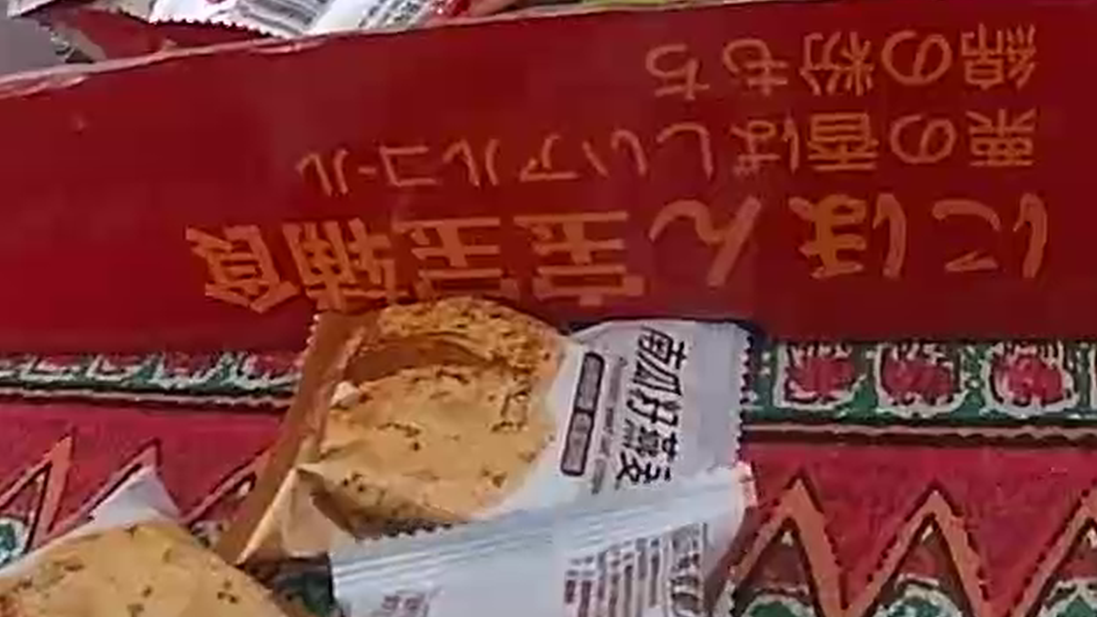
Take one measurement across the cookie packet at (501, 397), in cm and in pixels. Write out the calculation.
True span ≈ 8.2 cm
Opposite edges: (273, 444), (745, 349)
Span in pixels = √((745 − 273)² + (444 − 349)²) = 481 px
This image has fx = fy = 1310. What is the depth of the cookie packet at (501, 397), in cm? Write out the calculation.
Depth = focal length × true span / span in pixels = 1310 × 8.2 / 481 = 22.3 cm
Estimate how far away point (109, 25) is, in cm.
24.8
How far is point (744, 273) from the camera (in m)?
0.22
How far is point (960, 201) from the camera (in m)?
0.20
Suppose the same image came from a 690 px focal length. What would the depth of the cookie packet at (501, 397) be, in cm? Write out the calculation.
Depth = focal length × true span / span in pixels = 690 × 8.2 / 481 = 11.8 cm
